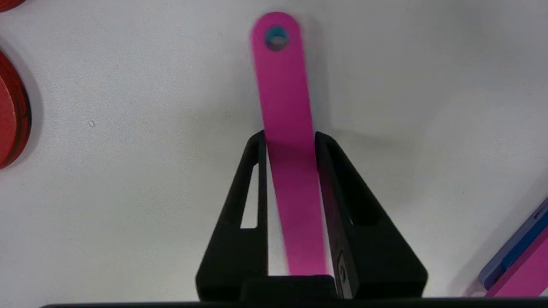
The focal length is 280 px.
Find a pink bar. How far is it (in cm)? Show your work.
Pixel: (282, 98)
Edges: (267, 148), (314, 141)
Size in pixels = √((314 − 267)² + (148 − 141)²) = 48 px
True size ≈ 1.9 cm
Depth = focal length × true size / size in pixels = 280 × 1.9 / 48 = 11.1 cm
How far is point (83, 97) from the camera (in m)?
0.12
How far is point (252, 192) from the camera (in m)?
0.14
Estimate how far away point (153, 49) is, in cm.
11.8
